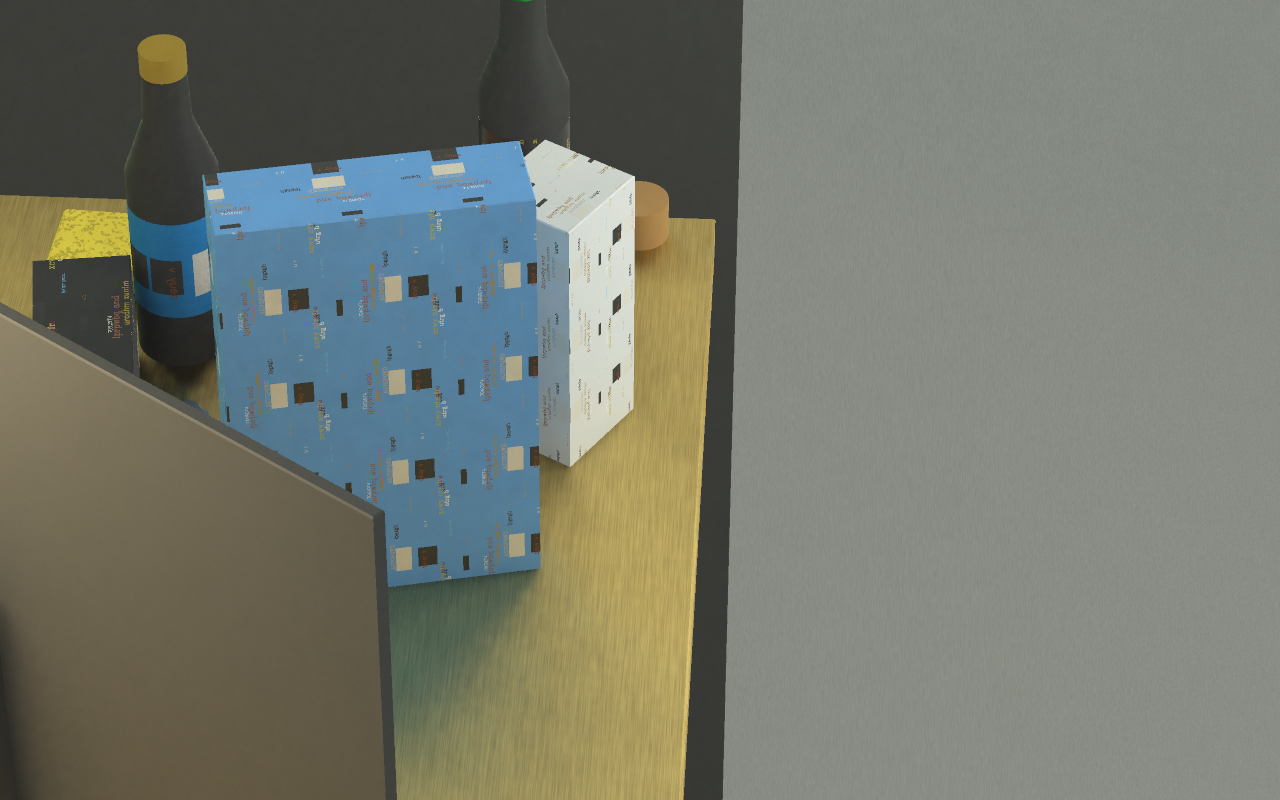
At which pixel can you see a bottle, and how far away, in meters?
(169, 211), 2.698 meters

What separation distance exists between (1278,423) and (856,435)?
418mm

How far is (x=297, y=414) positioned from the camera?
2513mm

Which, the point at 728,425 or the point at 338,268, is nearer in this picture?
the point at 338,268

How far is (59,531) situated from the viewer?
2123mm

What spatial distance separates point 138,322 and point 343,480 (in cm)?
29.0

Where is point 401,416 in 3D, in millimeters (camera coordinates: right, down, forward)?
(-142, 10, 2529)

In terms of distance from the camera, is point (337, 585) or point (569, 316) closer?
point (337, 585)

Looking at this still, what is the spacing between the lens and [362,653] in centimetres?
200.5

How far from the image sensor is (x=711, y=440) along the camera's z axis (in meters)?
3.469

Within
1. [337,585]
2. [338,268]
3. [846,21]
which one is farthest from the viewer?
[846,21]

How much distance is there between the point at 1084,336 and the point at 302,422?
1.904 m

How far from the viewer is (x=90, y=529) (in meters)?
2.103

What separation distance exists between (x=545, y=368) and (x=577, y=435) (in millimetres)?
55

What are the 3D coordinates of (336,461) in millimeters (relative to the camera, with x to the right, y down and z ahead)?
(-181, 37, 2542)

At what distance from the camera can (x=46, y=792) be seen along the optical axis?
2.268m

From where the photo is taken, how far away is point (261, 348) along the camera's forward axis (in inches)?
97.50

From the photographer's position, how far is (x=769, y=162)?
4531 millimetres
